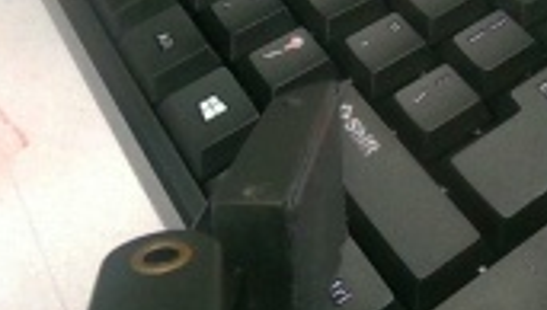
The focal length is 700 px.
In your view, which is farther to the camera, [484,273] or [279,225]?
[484,273]

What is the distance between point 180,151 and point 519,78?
7.2 cm

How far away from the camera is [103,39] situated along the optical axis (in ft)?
0.569

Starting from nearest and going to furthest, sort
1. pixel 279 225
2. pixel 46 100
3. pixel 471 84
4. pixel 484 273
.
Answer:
pixel 279 225, pixel 484 273, pixel 471 84, pixel 46 100

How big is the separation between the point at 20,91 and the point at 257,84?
0.227 ft

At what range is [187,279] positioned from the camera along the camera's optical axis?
0.070m

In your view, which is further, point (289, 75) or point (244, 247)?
point (289, 75)

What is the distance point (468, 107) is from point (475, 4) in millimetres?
29

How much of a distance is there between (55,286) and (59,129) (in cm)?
4.1

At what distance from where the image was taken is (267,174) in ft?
0.262

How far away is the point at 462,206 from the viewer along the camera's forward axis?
13.0cm

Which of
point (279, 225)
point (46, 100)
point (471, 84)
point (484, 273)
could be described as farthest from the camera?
point (46, 100)

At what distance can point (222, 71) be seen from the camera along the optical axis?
0.507 ft

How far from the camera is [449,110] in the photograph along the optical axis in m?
0.136

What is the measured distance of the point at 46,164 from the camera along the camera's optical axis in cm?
17.6

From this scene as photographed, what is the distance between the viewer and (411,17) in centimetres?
15.5

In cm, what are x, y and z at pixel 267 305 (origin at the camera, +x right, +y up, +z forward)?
(0.0, -1.6, 7.7)

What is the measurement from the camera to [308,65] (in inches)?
5.89

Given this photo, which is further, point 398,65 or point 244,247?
point 398,65

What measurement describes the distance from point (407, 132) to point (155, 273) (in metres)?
0.079

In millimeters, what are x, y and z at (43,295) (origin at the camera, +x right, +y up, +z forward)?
(-45, -28, 157)

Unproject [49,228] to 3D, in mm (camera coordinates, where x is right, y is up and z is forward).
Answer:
(-47, -15, 165)

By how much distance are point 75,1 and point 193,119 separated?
0.185ft
